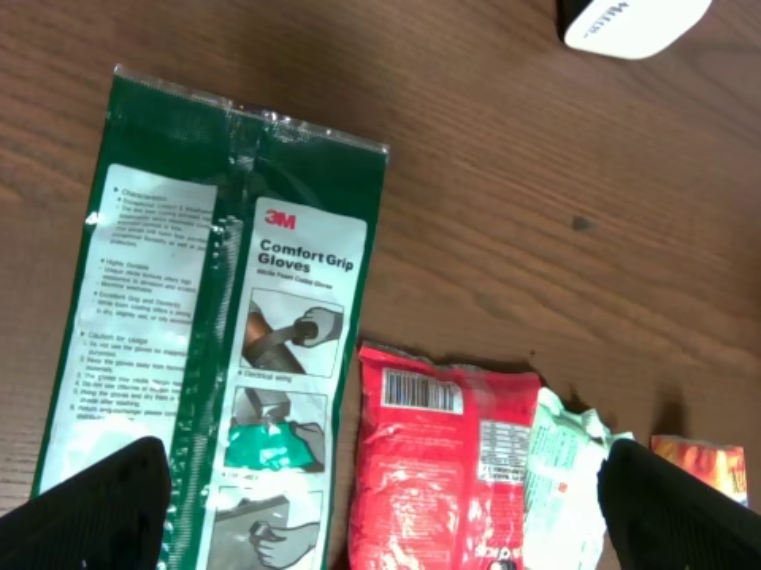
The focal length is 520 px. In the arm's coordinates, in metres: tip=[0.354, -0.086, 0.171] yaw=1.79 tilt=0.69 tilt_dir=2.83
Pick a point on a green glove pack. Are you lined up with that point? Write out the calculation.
Green glove pack: at (235, 203)
Where the gripper would land, going straight down: (243, 396)
Gap right in the image ≈ -0.008 m
Gap up in the image ≈ 0.094 m
Image right, in the arm's axes = (cos(yaw), sin(yaw)) = (cos(1.79), sin(1.79)) = (-0.217, 0.976)
Image up, in the arm's axes = (-sin(yaw), cos(yaw)) = (-0.976, -0.217)
Move = gap right × image right + gap up × image up = -0.008 × (-0.217, 0.976) + 0.094 × (-0.976, -0.217) = (-0.090, -0.028) m
New position = tip + move = (0.354, -0.086) + (-0.090, -0.028) = (0.264, -0.114) m
Distance to move = √((-0.090)² + (-0.028)²) = 0.094 m
Lined up (within 0.02 m)? 0.094 ≥ 0.02, so no
